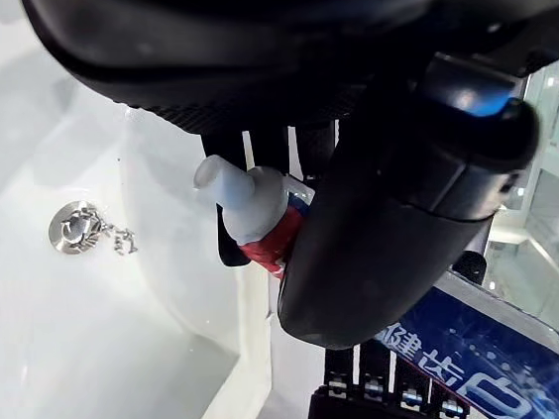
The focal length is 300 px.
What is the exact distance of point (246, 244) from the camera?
0.102m

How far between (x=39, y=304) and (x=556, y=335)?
41.8 cm

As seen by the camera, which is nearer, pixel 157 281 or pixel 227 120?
pixel 227 120

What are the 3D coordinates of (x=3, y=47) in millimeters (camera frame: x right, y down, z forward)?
(-201, -119, 230)

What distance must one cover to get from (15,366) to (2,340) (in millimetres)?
33

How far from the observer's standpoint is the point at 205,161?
0.098m

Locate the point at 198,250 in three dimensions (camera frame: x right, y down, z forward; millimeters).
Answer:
(-105, 54, 399)

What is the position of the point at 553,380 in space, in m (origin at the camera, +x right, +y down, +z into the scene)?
(0.077, 0.048, 0.076)

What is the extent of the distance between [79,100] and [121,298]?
0.247 m

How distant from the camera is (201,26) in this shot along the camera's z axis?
0.156 feet

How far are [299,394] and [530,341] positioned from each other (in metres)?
0.568

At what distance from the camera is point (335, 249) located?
6.2 centimetres

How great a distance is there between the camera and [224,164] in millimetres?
96

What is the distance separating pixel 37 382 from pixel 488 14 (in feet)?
1.468

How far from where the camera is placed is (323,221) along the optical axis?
62mm

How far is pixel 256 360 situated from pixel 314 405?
37.8 centimetres

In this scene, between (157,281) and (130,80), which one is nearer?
(130,80)

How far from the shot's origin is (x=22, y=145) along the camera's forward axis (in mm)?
283

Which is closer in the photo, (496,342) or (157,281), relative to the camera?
(496,342)

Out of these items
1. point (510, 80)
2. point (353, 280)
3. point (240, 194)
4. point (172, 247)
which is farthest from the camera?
point (172, 247)

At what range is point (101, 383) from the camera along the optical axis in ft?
1.187

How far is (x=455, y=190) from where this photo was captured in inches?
1.81

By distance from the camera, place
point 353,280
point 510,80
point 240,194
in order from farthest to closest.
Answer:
1. point 240,194
2. point 353,280
3. point 510,80
